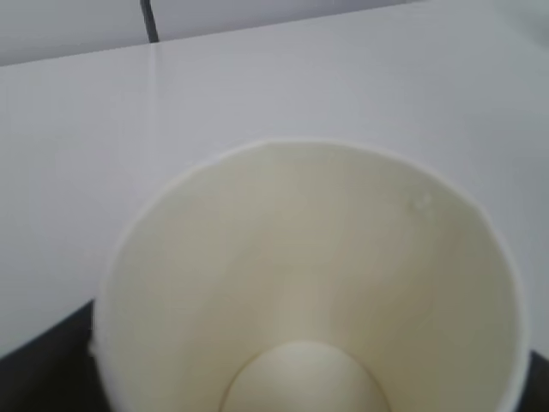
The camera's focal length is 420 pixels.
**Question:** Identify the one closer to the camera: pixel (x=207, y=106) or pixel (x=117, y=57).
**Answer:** pixel (x=207, y=106)

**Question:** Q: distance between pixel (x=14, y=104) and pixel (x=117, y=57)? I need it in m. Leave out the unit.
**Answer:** 0.09

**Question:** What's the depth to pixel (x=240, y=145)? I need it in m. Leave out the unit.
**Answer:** 0.24

